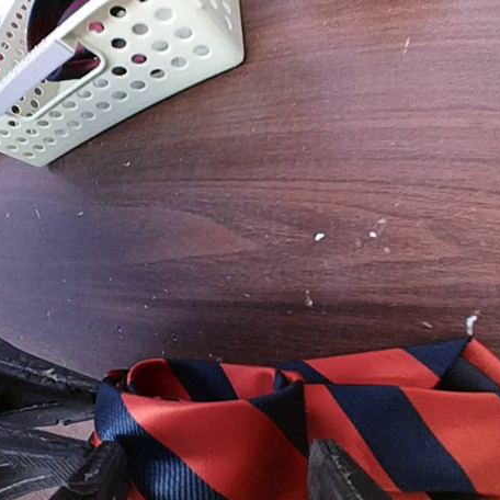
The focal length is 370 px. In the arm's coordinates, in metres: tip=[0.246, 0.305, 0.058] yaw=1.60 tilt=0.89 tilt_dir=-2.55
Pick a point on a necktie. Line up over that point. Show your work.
Necktie: pixel (436, 419)
Spot straight below the gripper: (217, 460)
Gap right in the image: about 0.056 m
Gap up in the image: about 0.004 m
Image right, in the arm's axes = (cos(yaw), sin(yaw)) = (cos(1.60), sin(1.60)) = (-0.029, 1.000)
Image up, in the arm's axes = (-sin(yaw), cos(yaw)) = (-1.000, -0.029)
Move = gap right * image right + gap up * image up = 0.056 * (-0.029, 1.000) + 0.004 * (-1.000, -0.029) = (-0.006, 0.056) m
Target = tip + move = (0.246, 0.305) + (-0.006, 0.056) = (0.240, 0.361) m
Length of the move = sqrt((-0.006)^2 + 0.056^2) = 0.056 m
Lined up already (within 0.02 m)? 0.056 >= 0.02, so no
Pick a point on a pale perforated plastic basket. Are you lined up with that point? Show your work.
Pale perforated plastic basket: pixel (156, 48)
Spot straight below the gripper: (217, 460)
Gap right in the image: about -0.036 m
Gap up in the image: about 0.178 m
Image right, in the arm's axes = (cos(yaw), sin(yaw)) = (cos(1.60), sin(1.60)) = (-0.029, 1.000)
Image up, in the arm's axes = (-sin(yaw), cos(yaw)) = (-1.000, -0.029)
Move = gap right * image right + gap up * image up = -0.036 * (-0.029, 1.000) + 0.178 * (-1.000, -0.029) = (-0.177, -0.041) m
Target = tip + move = (0.246, 0.305) + (-0.177, -0.041) = (0.069, 0.264) m
Length of the move = sqrt((-0.177)^2 + (-0.041)^2) = 0.182 m
Lined up (within 0.02 m)? 0.182 >= 0.02, so no
